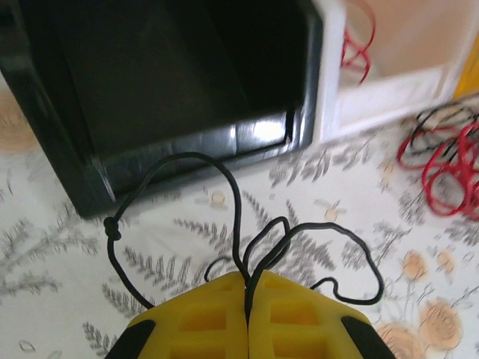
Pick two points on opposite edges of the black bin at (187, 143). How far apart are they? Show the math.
Real size ≈ 11.9 cm
Opposite edges: (21, 109), (315, 109)
Apparent size = 315 − 21 = 294 px
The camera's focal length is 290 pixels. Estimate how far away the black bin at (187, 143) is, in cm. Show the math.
Distance from the camera = focal length × real size ÷ apparent size = 290 × 11.9 ÷ 294 = 11.7 cm
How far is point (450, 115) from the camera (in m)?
0.244
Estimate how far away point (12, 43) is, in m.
0.087
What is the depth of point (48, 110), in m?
0.096
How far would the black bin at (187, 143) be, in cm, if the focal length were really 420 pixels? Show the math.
Distance from the camera = focal length × real size ÷ apparent size = 420 × 11.9 ÷ 294 = 17.0 cm
